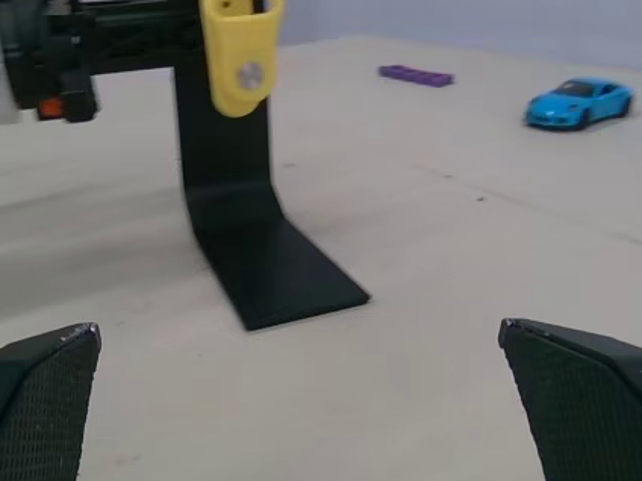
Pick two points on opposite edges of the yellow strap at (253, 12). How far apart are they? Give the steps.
Real span ≈ 3.0 cm
Edges: (202, 18), (282, 10)
Span in the image = √((282 − 202)² + (18 − 10)²) = 80 px
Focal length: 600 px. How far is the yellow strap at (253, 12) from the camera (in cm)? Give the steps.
Depth = focal length × real span ÷ span in the image = 600 × 3.0 ÷ 80 = 22.5 cm
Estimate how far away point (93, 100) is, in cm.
25.0
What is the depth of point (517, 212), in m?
0.318
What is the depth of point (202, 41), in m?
0.261
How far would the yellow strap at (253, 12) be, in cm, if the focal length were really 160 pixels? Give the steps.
Depth = focal length × real span ÷ span in the image = 160 × 3.0 ÷ 80 = 6.0 cm
